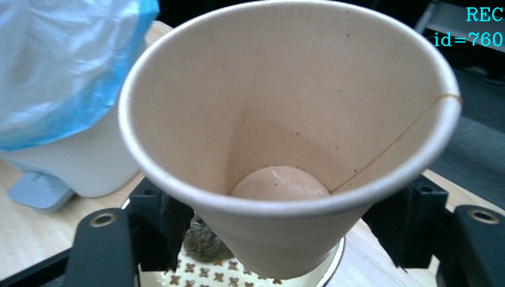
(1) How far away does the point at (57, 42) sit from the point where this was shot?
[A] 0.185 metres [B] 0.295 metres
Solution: [A] 0.185 metres
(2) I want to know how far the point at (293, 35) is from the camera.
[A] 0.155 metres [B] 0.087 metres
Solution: [B] 0.087 metres
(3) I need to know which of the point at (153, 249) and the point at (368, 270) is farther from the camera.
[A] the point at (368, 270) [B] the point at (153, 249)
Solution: [A] the point at (368, 270)
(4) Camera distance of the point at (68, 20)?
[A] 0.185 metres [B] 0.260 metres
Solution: [A] 0.185 metres
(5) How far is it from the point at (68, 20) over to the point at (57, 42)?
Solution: 0.017 metres
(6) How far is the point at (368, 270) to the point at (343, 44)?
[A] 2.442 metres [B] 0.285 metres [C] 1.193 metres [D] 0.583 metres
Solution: [B] 0.285 metres
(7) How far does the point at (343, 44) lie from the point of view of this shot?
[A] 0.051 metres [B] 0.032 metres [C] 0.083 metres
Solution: [C] 0.083 metres
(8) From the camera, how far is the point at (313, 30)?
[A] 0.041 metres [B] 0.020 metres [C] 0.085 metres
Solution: [C] 0.085 metres
